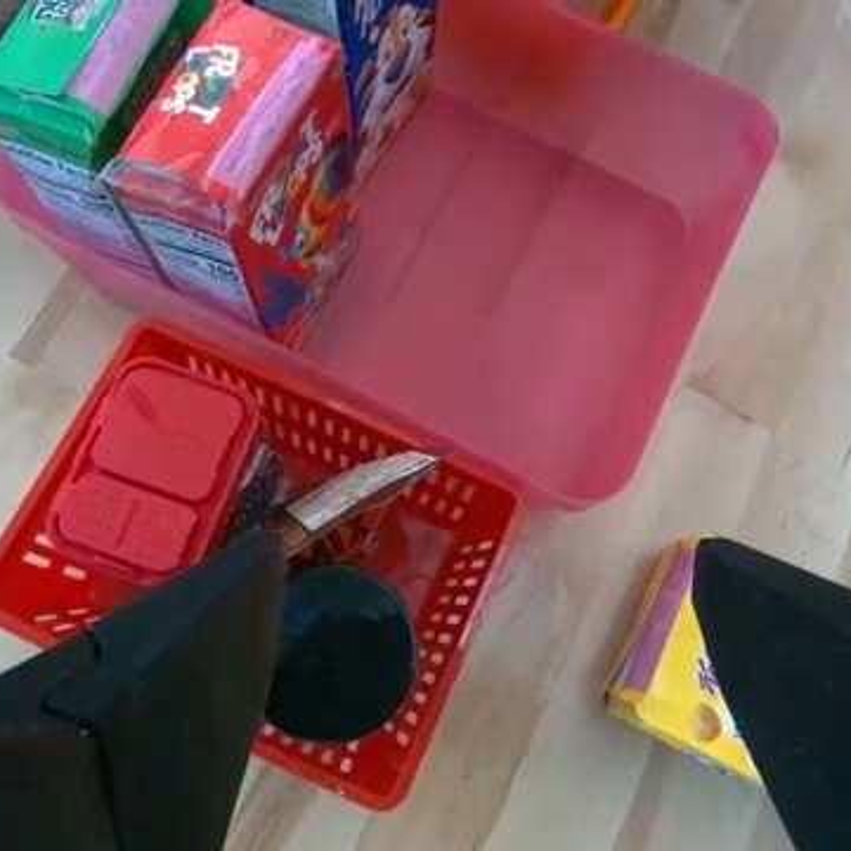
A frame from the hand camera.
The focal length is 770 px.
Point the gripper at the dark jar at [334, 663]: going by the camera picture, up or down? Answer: Down.
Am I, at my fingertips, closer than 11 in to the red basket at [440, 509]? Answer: Yep.
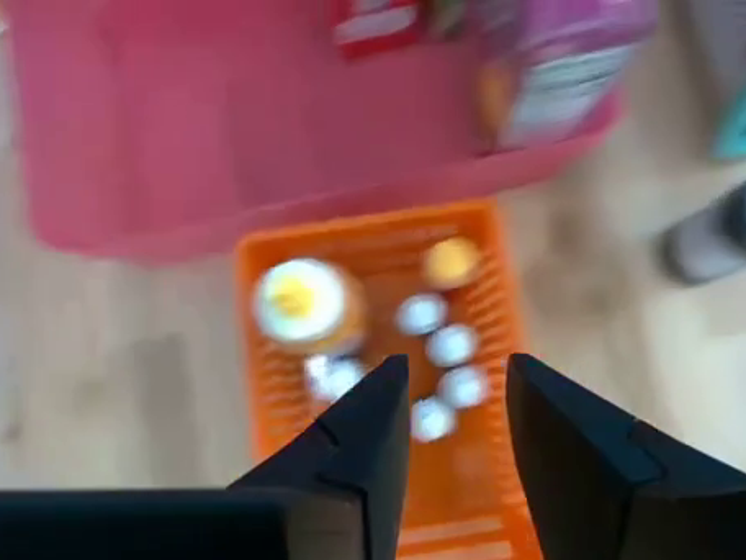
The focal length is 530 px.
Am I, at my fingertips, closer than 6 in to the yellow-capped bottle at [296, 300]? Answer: Yep.
